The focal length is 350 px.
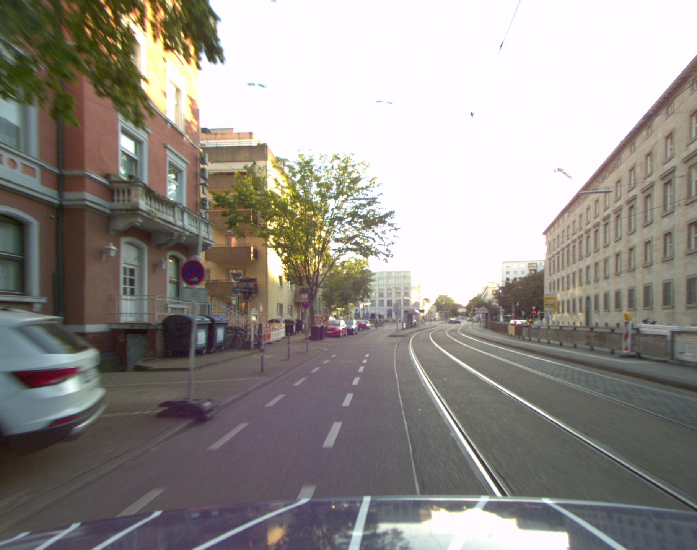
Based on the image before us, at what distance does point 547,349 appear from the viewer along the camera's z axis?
14.7m

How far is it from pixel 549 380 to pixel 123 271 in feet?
45.5

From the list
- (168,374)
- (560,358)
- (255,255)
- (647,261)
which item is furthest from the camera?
(647,261)

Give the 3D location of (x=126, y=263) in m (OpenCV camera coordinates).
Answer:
(-7.64, -0.29, 12.72)

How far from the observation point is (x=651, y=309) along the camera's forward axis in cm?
3068

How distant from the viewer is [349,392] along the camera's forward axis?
24.9 ft

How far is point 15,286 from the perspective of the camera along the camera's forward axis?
999 centimetres

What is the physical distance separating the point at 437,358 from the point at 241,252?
63.7 ft

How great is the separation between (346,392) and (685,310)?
32.0 metres

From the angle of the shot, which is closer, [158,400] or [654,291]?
[158,400]

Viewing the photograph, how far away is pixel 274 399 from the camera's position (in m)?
7.27

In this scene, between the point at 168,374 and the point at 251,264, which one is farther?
the point at 251,264

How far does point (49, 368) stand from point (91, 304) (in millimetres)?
9002

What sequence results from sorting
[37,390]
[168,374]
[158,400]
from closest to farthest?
[37,390], [158,400], [168,374]

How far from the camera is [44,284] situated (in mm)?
10392

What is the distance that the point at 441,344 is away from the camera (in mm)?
19504

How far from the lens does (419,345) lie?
752 inches

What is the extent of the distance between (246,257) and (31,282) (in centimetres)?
1788

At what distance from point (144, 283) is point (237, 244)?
655 inches

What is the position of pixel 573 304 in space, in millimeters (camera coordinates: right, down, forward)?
(36620, 4818, 54270)

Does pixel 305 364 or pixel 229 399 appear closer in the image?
pixel 229 399

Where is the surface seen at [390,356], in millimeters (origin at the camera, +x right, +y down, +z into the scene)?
(1823, 3495, 14442)

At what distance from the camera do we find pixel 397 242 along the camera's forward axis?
26.8 meters
